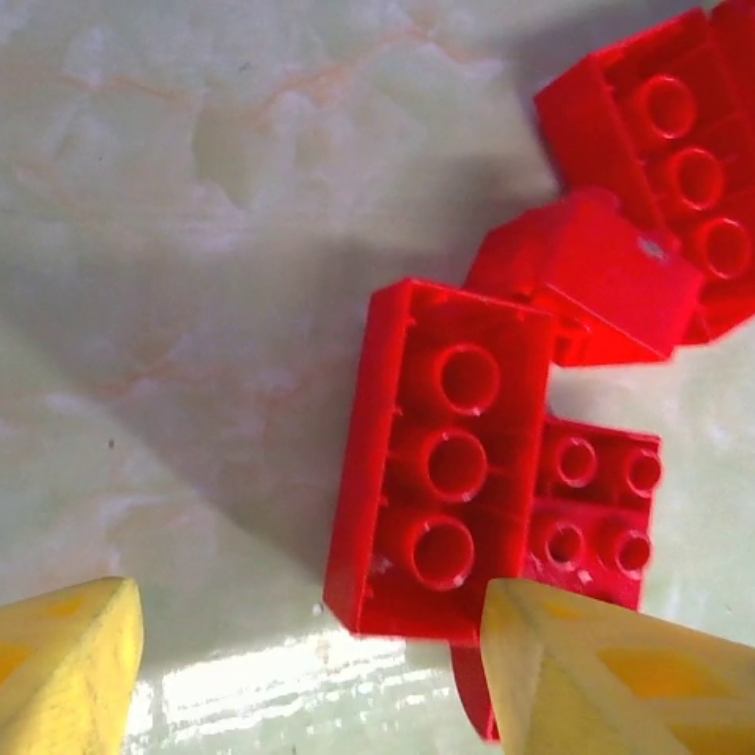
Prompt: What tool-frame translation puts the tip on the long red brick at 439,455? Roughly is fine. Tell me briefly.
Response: Head 1 inch to the right, 0 inches up and 1 inch forward.

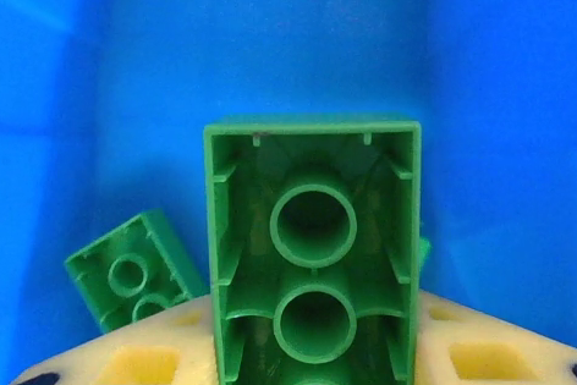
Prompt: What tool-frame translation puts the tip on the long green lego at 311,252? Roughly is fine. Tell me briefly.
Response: Head 0 inches to the left, 1 inch up and 0 inches back.

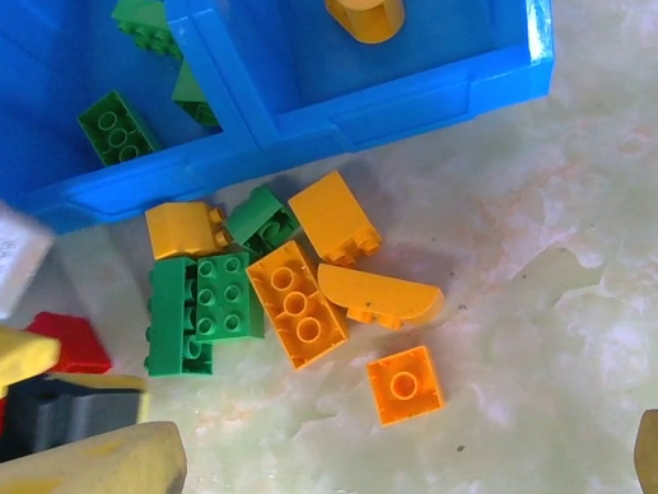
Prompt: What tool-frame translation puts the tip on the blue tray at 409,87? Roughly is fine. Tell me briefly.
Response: Head 0 inches to the right, 2 inches up and 7 inches forward.

